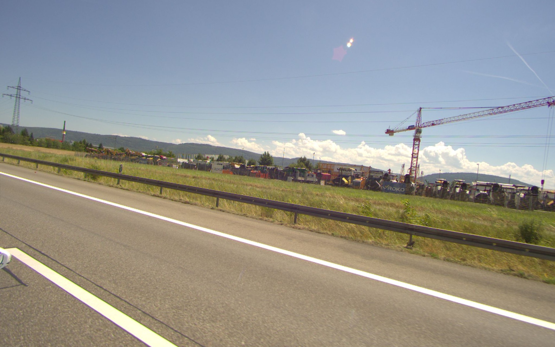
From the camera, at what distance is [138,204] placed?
1072 centimetres

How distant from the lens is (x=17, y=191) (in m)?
10.1

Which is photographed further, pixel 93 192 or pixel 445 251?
pixel 93 192

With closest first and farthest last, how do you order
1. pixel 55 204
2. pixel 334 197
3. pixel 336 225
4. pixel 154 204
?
pixel 55 204 < pixel 154 204 < pixel 336 225 < pixel 334 197

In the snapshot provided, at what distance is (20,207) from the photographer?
24.3 feet

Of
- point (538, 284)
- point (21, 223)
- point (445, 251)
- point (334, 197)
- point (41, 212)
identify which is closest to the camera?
point (21, 223)

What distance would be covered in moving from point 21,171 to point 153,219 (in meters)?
17.0

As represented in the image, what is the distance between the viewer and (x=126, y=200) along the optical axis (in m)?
11.3

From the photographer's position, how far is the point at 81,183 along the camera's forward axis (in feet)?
52.5

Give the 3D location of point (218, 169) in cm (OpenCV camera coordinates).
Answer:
(-1347, -269, 6438)

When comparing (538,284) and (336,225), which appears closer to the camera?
(538,284)

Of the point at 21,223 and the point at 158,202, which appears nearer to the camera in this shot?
the point at 21,223

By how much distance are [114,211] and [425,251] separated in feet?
30.9

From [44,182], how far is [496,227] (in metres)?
20.6

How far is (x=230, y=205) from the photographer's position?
620 inches

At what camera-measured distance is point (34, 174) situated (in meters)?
18.1

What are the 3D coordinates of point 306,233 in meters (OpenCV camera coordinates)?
(0.87, 1.59, 9.02)

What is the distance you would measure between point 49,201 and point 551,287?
1326cm

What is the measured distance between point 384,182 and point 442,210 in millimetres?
31760

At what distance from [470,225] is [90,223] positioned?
1280 centimetres

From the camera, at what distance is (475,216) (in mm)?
14342

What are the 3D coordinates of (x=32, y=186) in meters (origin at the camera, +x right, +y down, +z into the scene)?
(-10.26, 0.22, 11.88)

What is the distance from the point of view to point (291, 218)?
12723 millimetres
